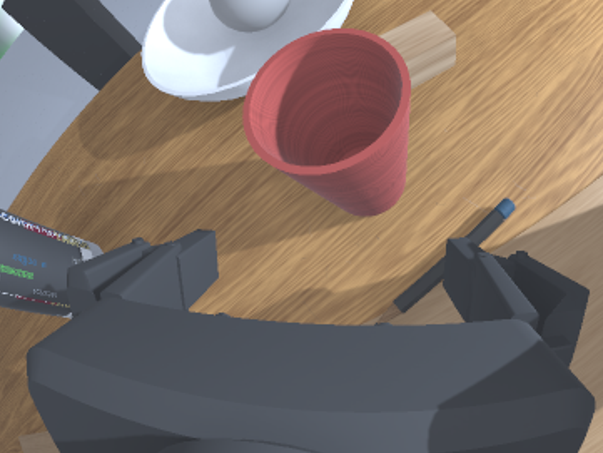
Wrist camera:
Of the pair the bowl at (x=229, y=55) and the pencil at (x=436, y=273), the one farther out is the bowl.
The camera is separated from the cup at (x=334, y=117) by 18.2 cm.
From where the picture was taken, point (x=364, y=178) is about 13.0 cm away.
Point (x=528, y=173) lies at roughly 17.3 cm from the camera.
